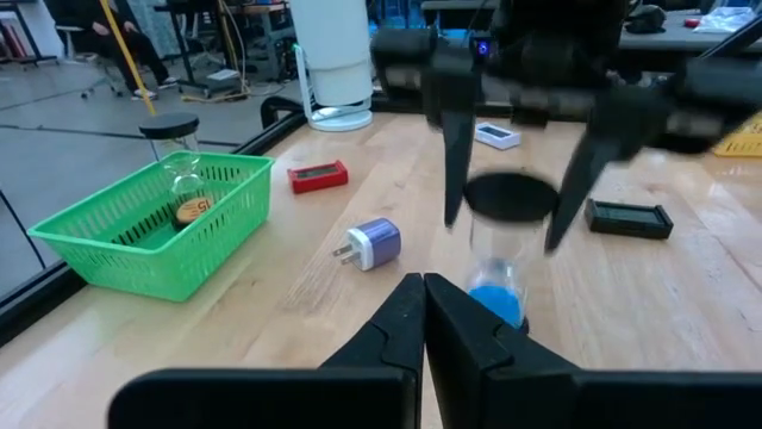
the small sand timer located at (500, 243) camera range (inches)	7
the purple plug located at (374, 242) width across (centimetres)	3
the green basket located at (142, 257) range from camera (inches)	10
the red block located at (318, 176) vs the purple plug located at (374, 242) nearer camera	purple plug
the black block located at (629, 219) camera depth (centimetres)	33
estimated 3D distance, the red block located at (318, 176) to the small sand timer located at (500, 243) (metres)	0.27
